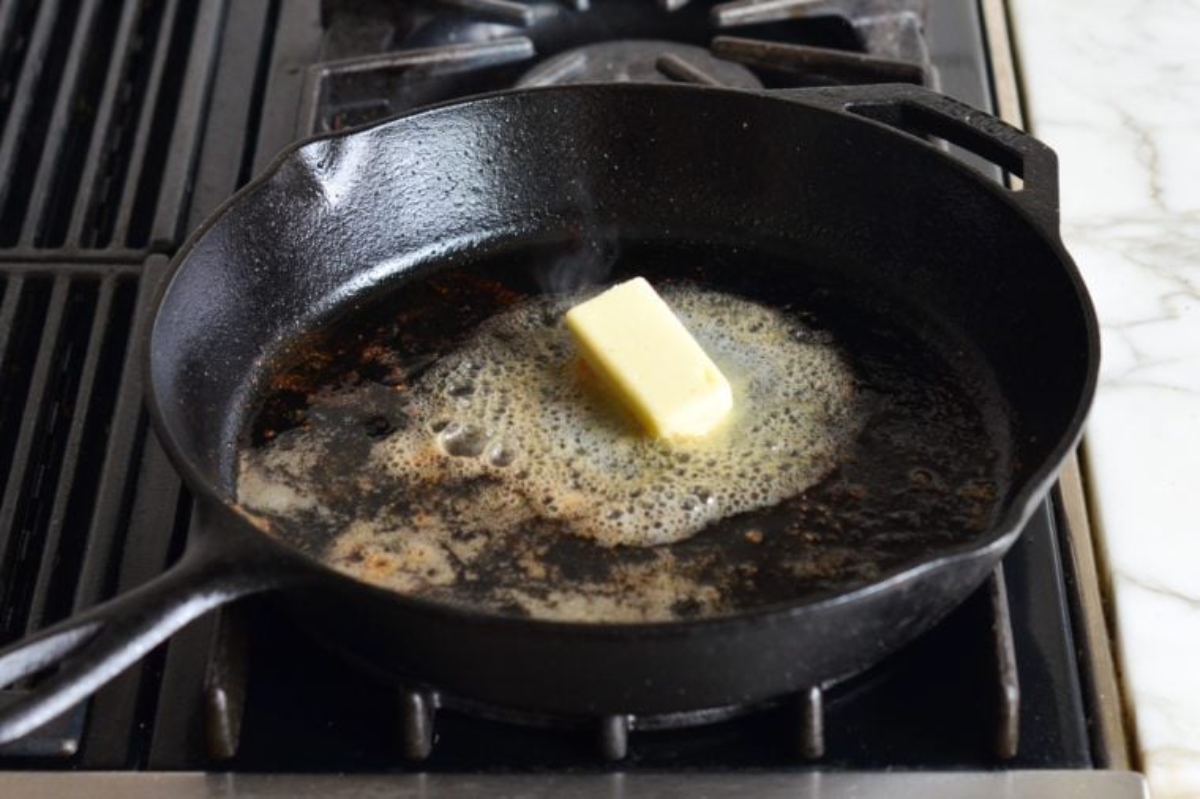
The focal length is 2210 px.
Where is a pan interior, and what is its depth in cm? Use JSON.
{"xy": [562, 573], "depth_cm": 69.6}
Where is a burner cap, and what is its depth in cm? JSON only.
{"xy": [637, 65], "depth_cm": 89.5}
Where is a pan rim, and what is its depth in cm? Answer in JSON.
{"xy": [722, 621], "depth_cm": 59.5}
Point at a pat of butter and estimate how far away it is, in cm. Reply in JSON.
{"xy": [651, 360], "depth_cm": 73.8}
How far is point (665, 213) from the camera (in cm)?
83.1
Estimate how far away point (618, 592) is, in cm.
68.9
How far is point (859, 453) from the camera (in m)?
0.735
